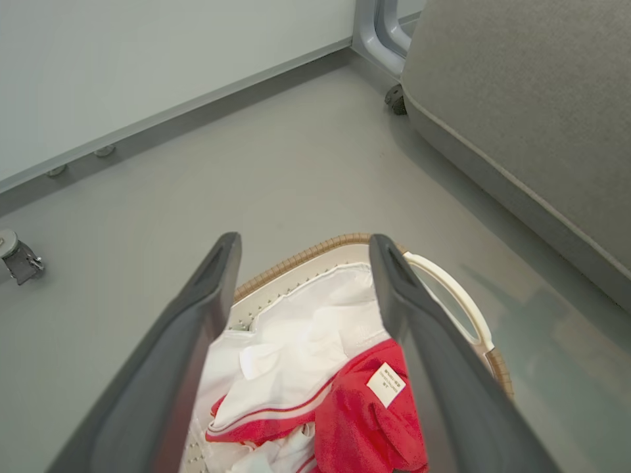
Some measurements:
The point at (x=586, y=434) and the point at (x=188, y=72): distance in cm? Digits only.
Answer: 76.4
What's the camera depth reading for the point at (x=66, y=223) in cm? Digits only.
Answer: 51.2
Looking at this photo, is the point at (x=92, y=75) or the point at (x=353, y=414) farther from where the picture was taken?
Answer: point at (x=92, y=75)
Compared with the point at (x=586, y=434), is the point at (x=301, y=134) closer to the camera? Reply YES or NO.
Answer: NO
depth from camera for the point at (x=23, y=155)
I need it in cm. Digits only.
Answer: 44.8
